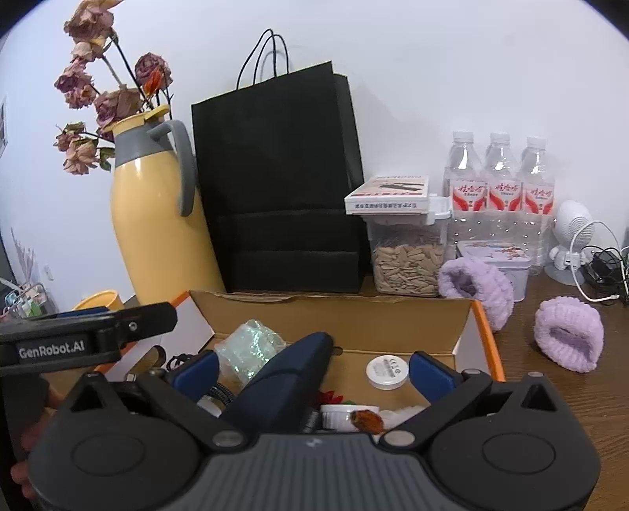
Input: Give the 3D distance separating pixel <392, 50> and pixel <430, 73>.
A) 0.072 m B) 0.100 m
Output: A
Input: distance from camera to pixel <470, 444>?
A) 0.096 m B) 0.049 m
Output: B
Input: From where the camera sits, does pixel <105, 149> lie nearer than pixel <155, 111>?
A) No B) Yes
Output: A
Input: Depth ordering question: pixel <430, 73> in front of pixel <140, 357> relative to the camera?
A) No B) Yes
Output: A
